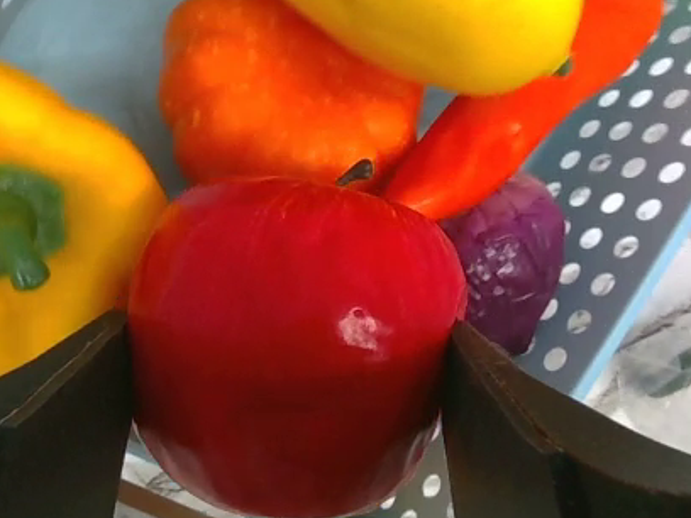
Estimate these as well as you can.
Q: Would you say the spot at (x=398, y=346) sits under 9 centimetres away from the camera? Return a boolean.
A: False
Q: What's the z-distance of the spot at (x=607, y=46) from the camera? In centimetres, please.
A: About 22.1 centimetres from the camera.
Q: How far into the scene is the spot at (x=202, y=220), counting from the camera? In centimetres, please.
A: Approximately 12.1 centimetres.
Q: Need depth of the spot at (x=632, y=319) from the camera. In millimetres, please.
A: 210 millimetres.
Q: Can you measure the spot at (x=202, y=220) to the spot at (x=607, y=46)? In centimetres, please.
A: It's about 16.3 centimetres.
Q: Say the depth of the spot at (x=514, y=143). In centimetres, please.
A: Approximately 19.5 centimetres.
